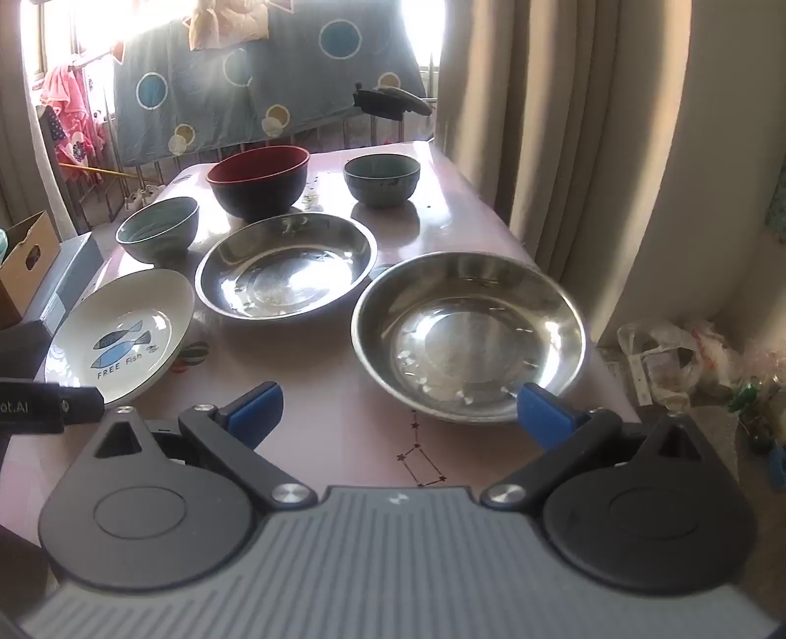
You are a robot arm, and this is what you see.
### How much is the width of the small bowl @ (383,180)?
10.0cm

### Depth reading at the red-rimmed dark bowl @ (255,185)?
43.2cm

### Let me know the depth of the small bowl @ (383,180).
47.7cm

